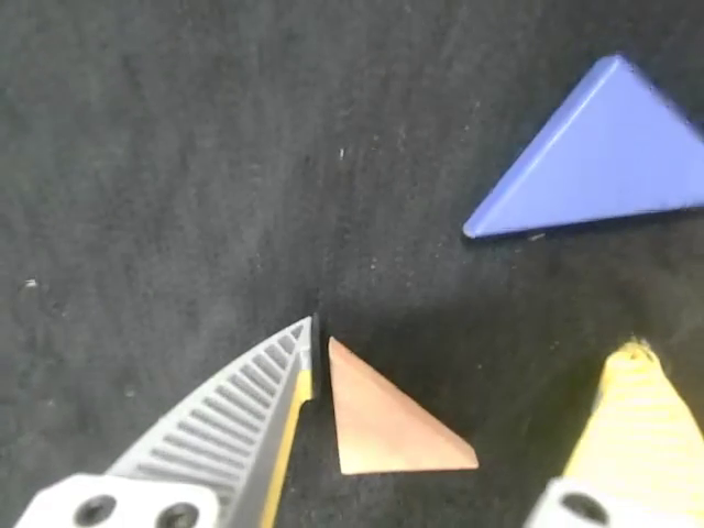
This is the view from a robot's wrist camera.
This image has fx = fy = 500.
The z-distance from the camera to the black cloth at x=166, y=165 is 112 millimeters.
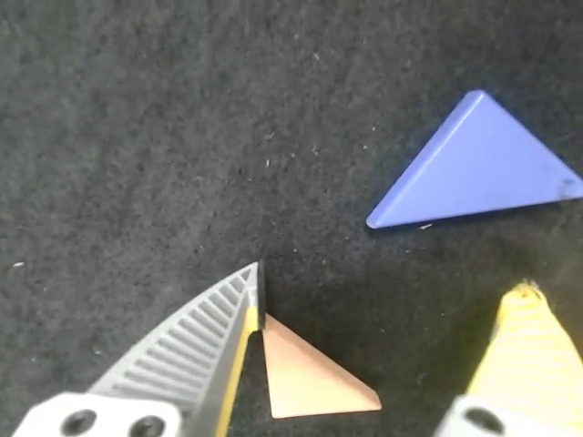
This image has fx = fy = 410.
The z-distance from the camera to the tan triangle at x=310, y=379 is 117 millimeters.
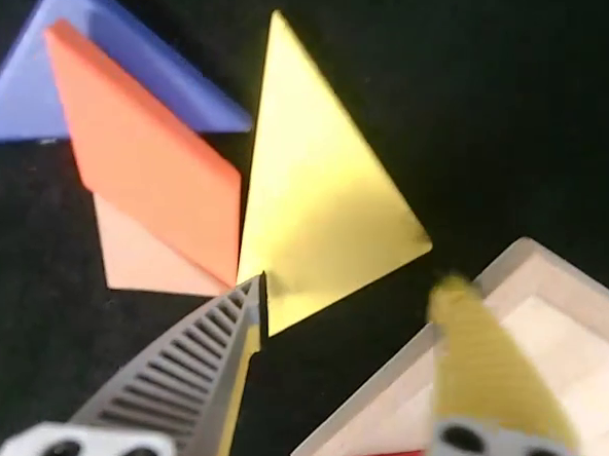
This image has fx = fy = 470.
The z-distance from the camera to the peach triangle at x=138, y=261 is 130 millimeters.
